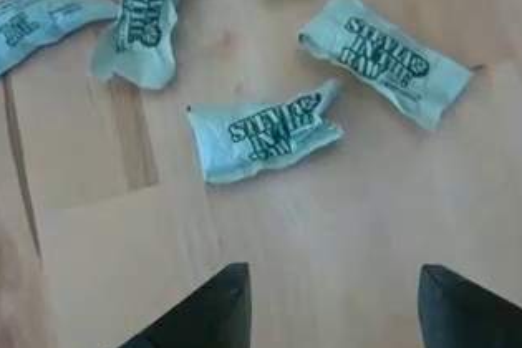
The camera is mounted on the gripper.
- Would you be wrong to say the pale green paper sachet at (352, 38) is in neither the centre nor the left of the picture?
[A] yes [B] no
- B
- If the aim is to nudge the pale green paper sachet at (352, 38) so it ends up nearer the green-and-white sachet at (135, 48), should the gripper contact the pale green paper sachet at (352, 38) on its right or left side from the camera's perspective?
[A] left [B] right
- B
